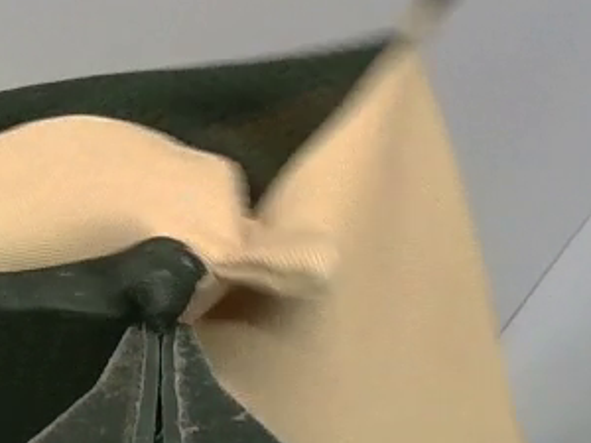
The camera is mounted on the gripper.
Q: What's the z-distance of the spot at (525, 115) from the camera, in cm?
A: The camera is 63.8 cm from the spot at (525, 115).
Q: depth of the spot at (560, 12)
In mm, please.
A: 579 mm from the camera.
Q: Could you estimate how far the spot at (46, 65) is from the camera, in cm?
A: The spot at (46, 65) sits about 67.1 cm away.
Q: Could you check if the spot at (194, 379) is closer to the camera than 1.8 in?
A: No
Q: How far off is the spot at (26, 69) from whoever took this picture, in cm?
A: It's 67.5 cm away.
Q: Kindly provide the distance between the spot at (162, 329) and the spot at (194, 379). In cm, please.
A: Straight line: 2.7 cm.
